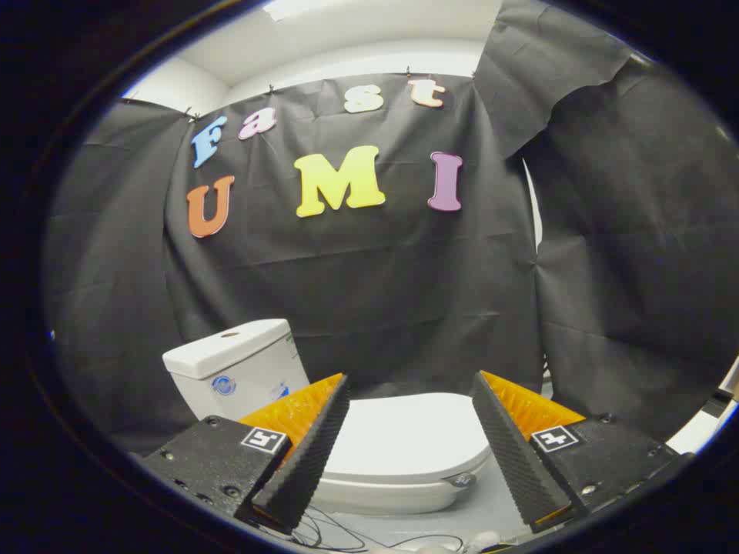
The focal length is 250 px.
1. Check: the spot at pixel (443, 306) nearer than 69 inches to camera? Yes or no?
Yes
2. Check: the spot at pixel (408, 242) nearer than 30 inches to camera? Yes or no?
No
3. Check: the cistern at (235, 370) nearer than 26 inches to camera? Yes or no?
Yes
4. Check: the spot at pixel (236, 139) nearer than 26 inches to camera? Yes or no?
No
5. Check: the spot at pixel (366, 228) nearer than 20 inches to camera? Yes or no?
No
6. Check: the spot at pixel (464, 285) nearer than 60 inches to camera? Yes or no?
Yes
